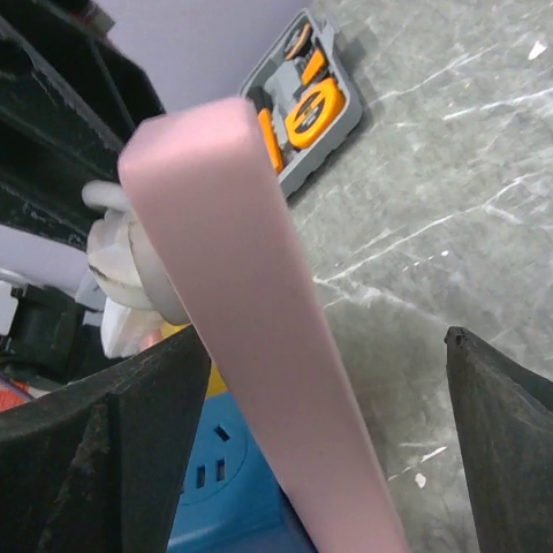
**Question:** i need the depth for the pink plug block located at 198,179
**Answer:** about 94 millimetres

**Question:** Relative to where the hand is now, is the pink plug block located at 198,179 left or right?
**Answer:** left

